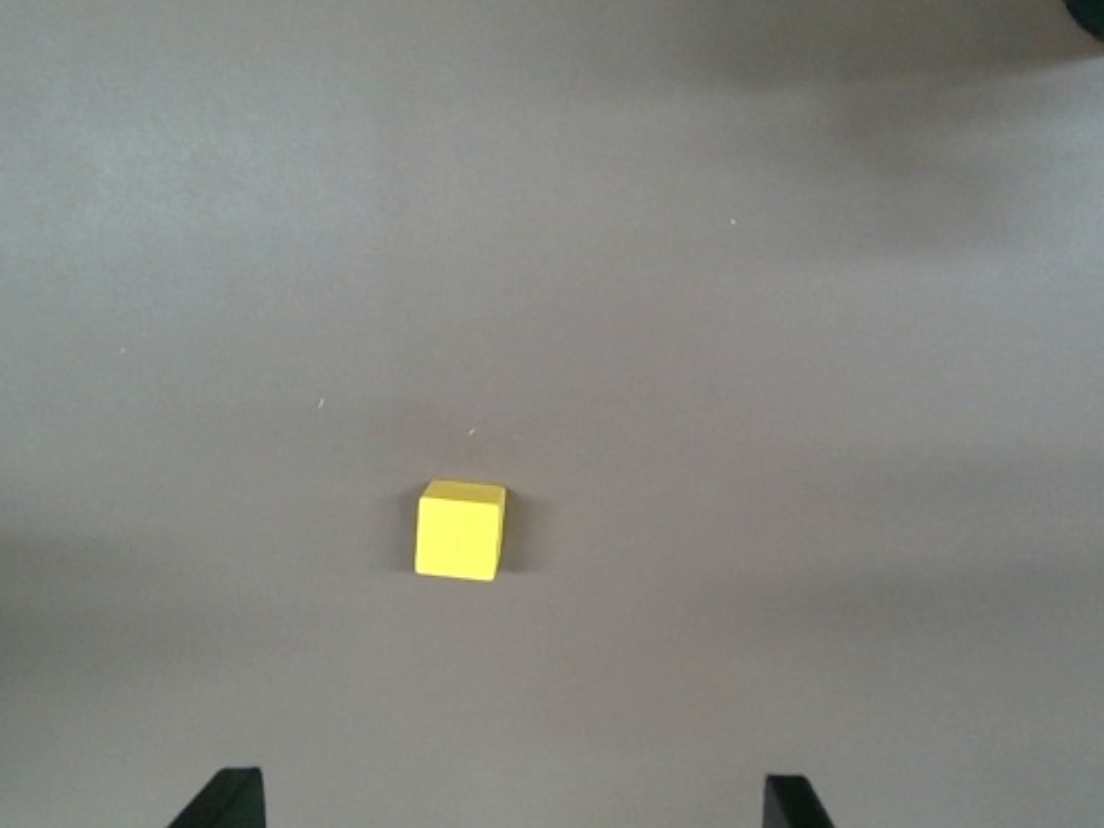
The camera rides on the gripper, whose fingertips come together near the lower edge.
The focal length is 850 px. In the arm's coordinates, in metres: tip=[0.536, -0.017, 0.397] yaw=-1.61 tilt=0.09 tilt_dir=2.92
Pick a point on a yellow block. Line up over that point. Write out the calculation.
Yellow block: pixel (459, 528)
Going straight down, the gripper lands at: (565, 450)
Error right in the image ≈ -0.064 m
Error up in the image ≈ -0.040 m
Image right, in the arm's axes = (cos(yaw), sin(yaw)) = (cos(-1.61), sin(-1.61)) = (-0.039, -0.999)
Image up, in the arm's axes = (-sin(yaw), cos(yaw)) = (0.999, -0.039)
Move = error right · image right + error up · image up = -0.064 · (-0.039, -0.999) + (-0.040) · (0.999, -0.039) = (-0.037, 0.065) m
Target = tip + move = (0.536, -0.017) + (-0.037, 0.065) = (0.499, 0.048) m
Distance to move = √((-0.037)² + 0.065²) = 0.075 m
Lined up before the move (within 0.02 m)? 0.075 ≥ 0.02, so no
